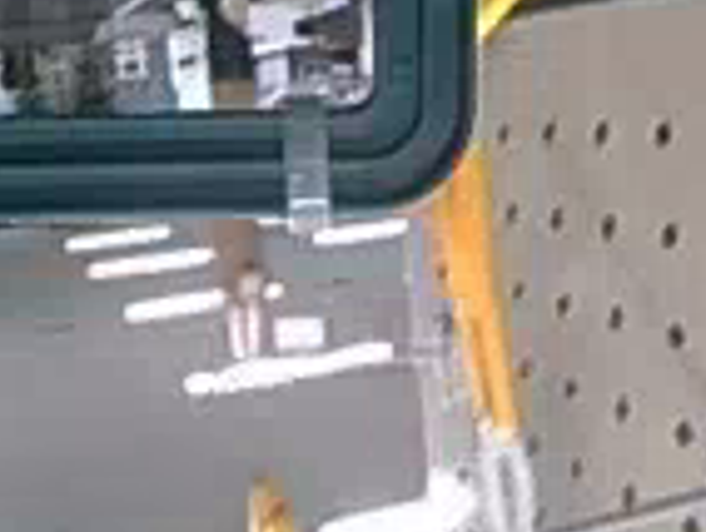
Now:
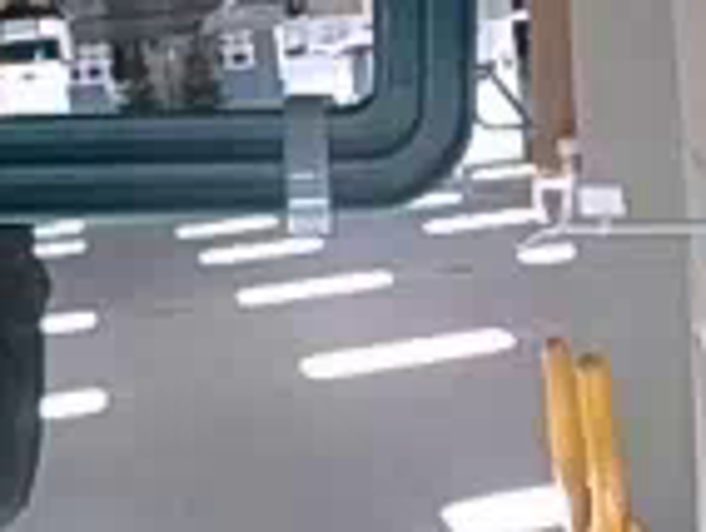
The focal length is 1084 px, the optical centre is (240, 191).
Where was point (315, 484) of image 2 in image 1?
[194, 506]
